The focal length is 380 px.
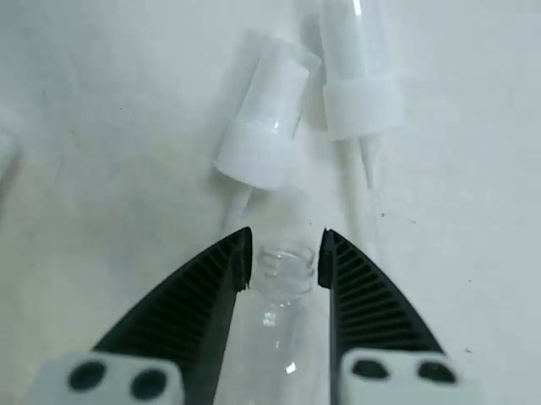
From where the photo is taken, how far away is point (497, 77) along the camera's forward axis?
0.133 m

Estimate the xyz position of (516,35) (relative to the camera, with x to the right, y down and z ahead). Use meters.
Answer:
(0.082, -0.058, 0.131)

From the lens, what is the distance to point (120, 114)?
0.133m

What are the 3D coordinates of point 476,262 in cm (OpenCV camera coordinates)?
(7.7, 2.3, 14.9)

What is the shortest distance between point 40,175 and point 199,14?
0.261 ft

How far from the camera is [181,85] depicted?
0.131 meters

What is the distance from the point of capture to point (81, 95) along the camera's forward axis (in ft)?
0.433

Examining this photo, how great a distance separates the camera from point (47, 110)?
13.3 cm

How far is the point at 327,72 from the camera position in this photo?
12.6cm

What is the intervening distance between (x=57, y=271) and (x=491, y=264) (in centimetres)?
16.6

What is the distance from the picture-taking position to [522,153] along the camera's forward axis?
0.460 ft

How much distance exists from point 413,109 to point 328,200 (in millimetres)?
44

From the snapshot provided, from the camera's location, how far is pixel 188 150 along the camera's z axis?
13.6 centimetres

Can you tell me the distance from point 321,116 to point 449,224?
2.52 inches

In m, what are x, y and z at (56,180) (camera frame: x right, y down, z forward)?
(-0.079, -0.008, 0.137)

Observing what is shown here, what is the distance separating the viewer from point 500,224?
0.479 ft

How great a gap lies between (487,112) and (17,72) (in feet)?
0.538
